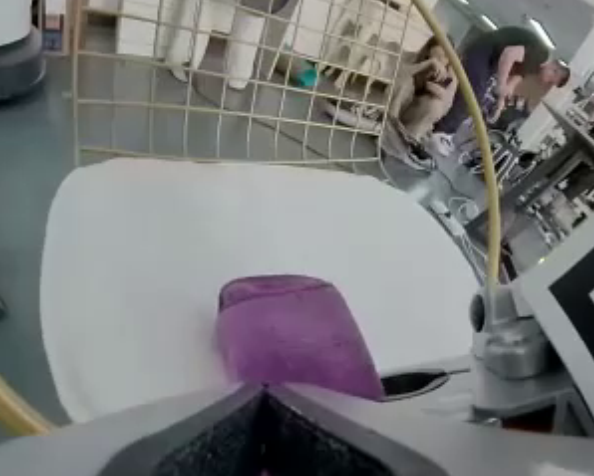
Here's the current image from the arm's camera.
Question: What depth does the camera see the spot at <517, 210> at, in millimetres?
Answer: 1558 mm

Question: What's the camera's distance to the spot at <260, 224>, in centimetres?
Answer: 27.2 cm

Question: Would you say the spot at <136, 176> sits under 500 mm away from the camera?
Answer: yes

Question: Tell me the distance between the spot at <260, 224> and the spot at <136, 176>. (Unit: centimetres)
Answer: 11.6 cm

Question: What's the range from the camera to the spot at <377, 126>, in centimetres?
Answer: 176.9 cm

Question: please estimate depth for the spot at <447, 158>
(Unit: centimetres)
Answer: 231.7 cm

